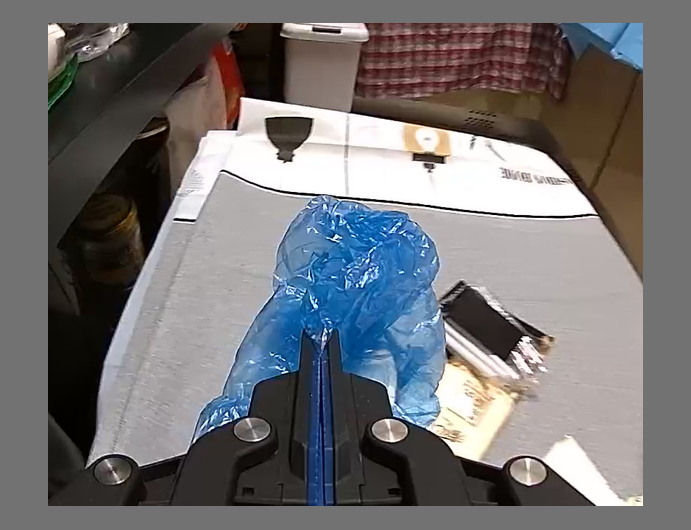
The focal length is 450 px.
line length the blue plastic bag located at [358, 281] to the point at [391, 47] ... 112 cm
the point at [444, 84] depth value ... 116 cm
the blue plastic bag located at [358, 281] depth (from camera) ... 13 cm
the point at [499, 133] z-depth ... 132 cm
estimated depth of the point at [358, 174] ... 47 cm
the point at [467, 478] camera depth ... 8 cm
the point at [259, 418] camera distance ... 8 cm
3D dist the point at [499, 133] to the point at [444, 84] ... 28 cm
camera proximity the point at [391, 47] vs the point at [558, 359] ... the point at [558, 359]
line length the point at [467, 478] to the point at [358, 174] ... 42 cm
